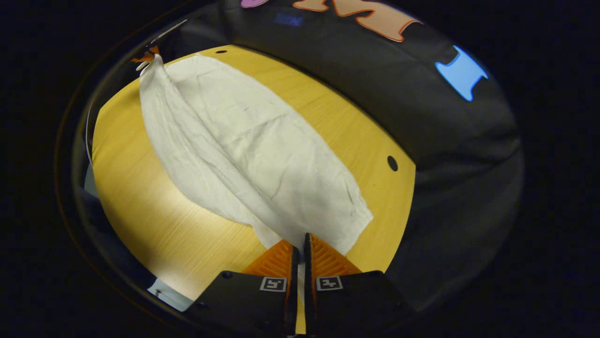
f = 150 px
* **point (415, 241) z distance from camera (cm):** 36.6
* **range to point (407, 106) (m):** 0.277
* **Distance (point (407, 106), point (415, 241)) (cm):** 50.0
